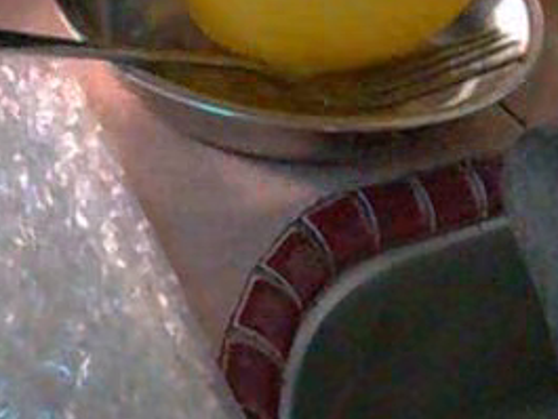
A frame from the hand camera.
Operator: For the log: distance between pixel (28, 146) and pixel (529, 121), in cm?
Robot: 17
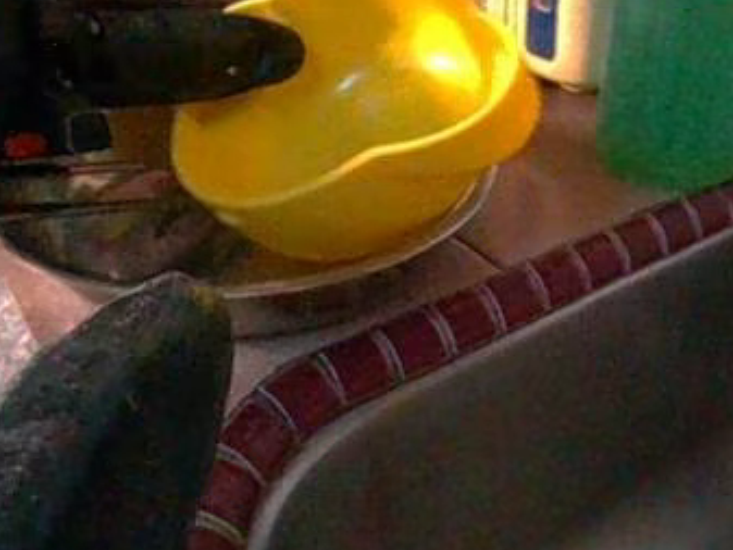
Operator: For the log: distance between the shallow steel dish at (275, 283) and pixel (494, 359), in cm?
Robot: 7
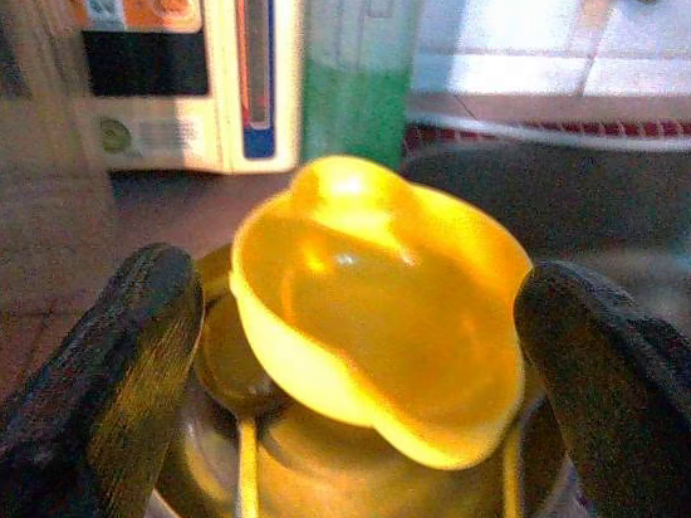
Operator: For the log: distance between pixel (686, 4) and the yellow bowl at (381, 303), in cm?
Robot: 46
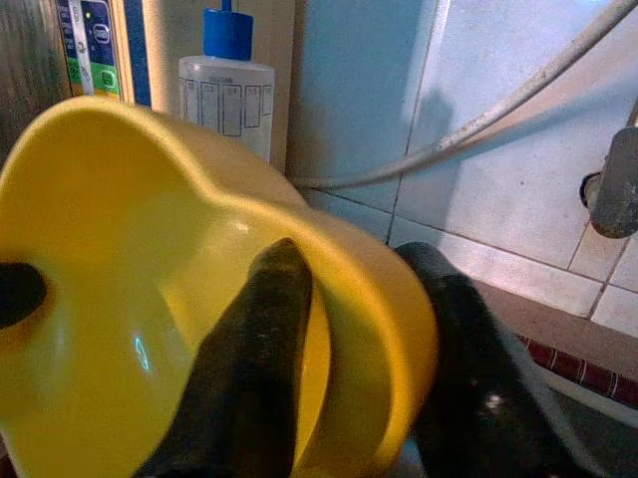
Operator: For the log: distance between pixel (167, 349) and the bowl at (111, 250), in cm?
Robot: 4
